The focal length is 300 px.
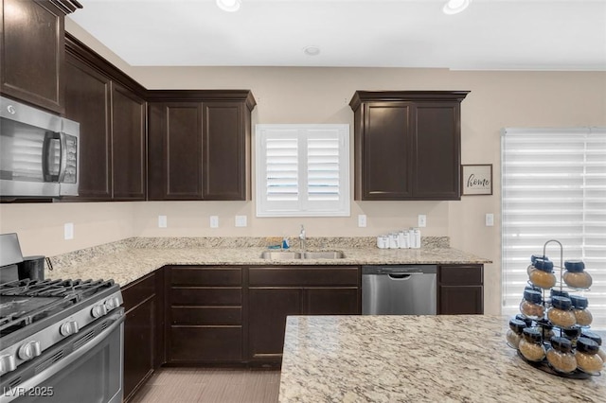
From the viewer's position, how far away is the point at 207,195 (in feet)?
9.68

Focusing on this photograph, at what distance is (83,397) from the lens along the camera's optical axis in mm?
1469

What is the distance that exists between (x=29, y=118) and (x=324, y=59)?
8.24 feet

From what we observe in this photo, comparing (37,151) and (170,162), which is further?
(170,162)

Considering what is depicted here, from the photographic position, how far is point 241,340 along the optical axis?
2.63 m

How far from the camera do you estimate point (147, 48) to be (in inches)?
115

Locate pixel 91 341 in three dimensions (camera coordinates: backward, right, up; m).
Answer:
(-1.50, -1.04, -0.69)

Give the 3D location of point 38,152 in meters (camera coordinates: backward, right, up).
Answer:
(-1.51, -1.31, 0.24)

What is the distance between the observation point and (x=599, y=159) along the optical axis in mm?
3279

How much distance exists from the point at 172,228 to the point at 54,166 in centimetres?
178

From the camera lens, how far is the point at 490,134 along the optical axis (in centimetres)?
332

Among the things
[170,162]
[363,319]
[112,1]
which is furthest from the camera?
[170,162]

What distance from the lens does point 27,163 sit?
1454 mm

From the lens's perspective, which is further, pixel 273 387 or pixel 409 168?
pixel 409 168

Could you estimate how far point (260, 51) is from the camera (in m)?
2.98

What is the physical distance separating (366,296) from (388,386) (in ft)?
6.07

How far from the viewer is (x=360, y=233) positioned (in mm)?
3324

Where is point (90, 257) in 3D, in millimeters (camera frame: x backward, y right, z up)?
(-2602, -1816, -481)

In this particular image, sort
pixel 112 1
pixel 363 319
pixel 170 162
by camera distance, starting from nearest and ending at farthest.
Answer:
1. pixel 363 319
2. pixel 112 1
3. pixel 170 162

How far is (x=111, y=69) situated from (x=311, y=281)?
2.32 m

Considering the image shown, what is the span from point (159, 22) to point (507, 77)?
139 inches

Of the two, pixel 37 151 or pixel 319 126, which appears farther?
pixel 319 126

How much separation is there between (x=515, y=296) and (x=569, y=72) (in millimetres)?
2523
